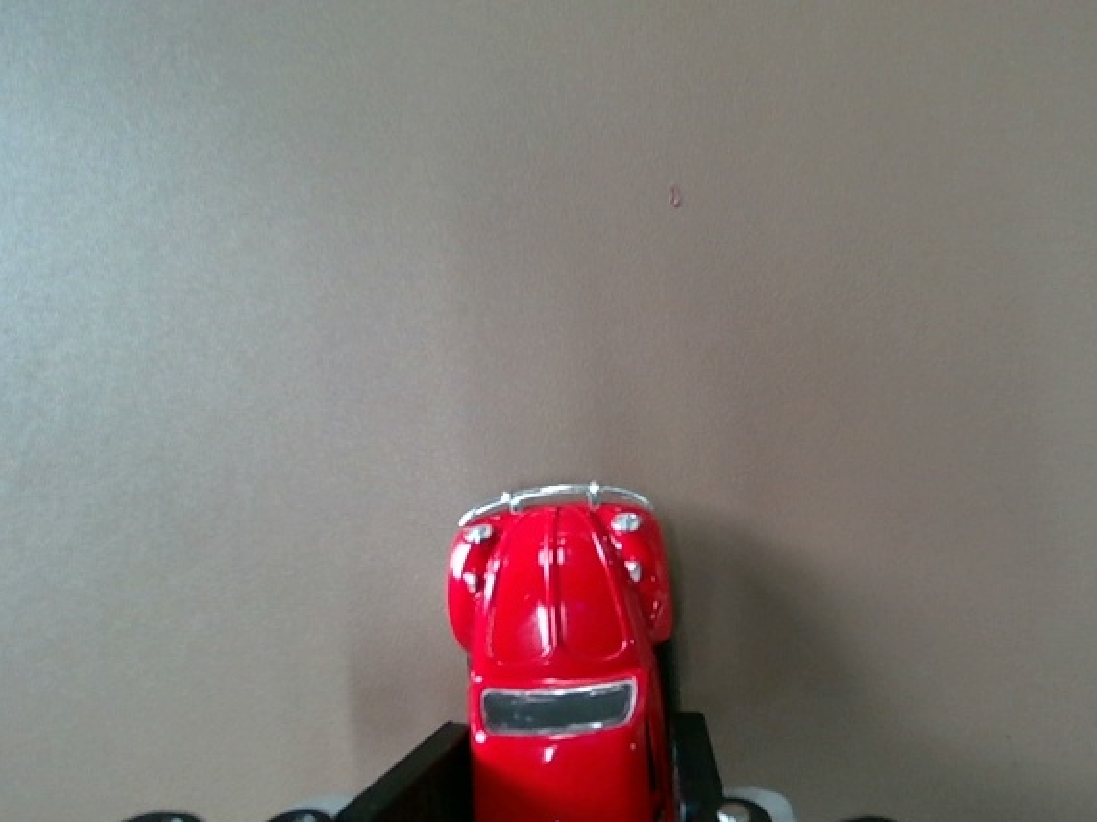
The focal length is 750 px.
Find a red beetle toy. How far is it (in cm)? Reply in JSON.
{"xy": [558, 567], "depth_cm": 14.1}
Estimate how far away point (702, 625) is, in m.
0.170
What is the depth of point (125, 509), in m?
0.167
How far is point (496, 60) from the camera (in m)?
0.169
